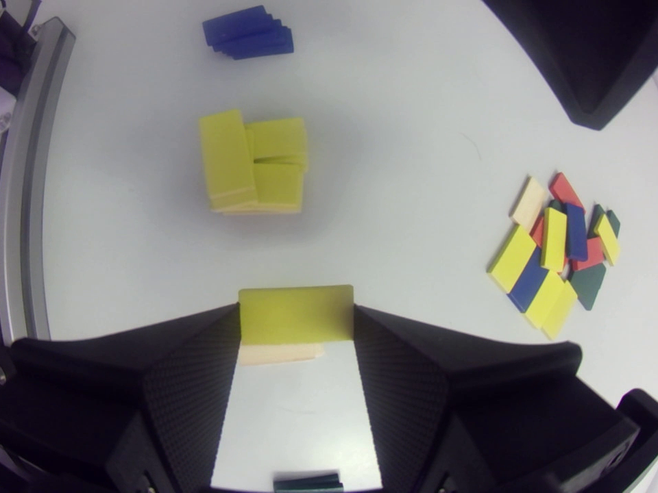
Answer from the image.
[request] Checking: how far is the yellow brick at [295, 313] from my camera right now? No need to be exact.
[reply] 0.14 metres
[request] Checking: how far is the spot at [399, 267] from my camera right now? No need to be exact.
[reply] 0.18 metres
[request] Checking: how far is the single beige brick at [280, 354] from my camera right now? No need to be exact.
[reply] 0.15 metres
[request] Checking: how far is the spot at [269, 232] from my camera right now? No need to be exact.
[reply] 0.17 metres
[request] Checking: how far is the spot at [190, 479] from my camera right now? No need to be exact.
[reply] 0.07 metres
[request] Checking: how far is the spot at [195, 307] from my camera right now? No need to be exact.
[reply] 0.16 metres
